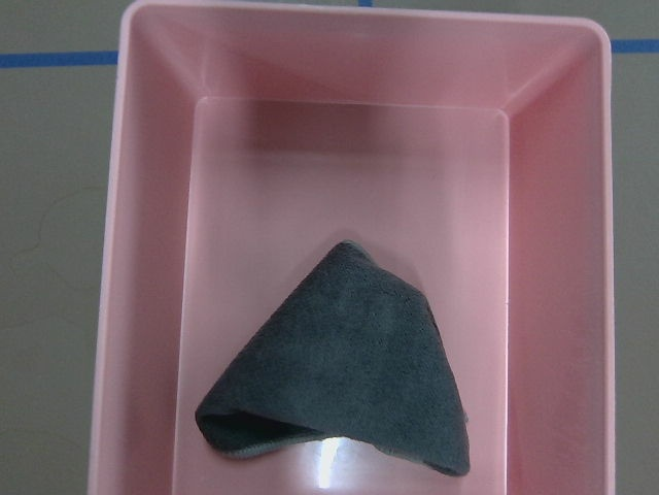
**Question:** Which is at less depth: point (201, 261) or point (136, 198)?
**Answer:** point (136, 198)

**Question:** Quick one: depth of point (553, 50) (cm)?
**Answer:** 26.2 centimeters

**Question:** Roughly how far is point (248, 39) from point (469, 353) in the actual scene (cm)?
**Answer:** 24.5 centimeters

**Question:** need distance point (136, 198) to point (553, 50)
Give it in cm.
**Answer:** 24.0 centimeters

